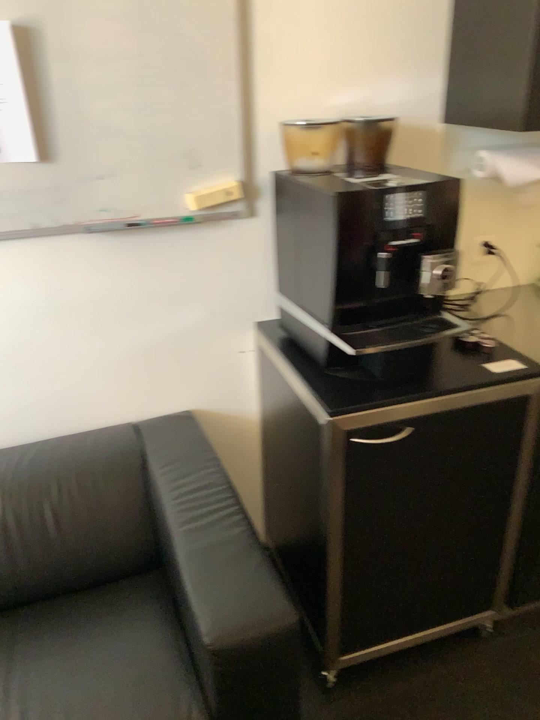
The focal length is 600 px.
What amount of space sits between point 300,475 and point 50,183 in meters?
1.24

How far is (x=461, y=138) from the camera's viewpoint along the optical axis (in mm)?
1808

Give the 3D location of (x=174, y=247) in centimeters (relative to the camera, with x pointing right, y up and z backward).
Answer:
(-26, 29, -166)

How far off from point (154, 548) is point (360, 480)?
598 mm

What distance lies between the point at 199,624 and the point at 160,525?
0.39 m

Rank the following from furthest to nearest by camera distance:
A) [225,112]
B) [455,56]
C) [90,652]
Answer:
[455,56], [225,112], [90,652]

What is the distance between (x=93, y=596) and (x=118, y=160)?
1.12 m

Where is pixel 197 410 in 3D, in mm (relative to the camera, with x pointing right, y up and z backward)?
(-228, -186, -1892)

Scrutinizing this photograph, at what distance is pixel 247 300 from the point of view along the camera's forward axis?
5.88 feet

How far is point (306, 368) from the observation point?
61.5 inches

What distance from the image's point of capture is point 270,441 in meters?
2.00

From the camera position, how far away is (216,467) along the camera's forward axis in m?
1.69

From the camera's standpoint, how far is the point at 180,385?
1.84 meters

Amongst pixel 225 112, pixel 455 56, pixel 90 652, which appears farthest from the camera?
pixel 455 56

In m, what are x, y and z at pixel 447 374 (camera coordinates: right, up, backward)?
(0.44, -0.05, -1.48)

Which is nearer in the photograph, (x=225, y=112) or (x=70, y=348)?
(x=225, y=112)

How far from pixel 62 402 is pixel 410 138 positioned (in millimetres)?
1280

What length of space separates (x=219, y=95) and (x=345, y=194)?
1.63 ft

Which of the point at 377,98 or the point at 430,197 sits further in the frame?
the point at 377,98

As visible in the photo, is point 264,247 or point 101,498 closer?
point 101,498

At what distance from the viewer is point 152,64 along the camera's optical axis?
144cm

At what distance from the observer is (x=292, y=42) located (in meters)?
1.54

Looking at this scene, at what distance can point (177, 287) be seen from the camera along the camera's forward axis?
171 cm
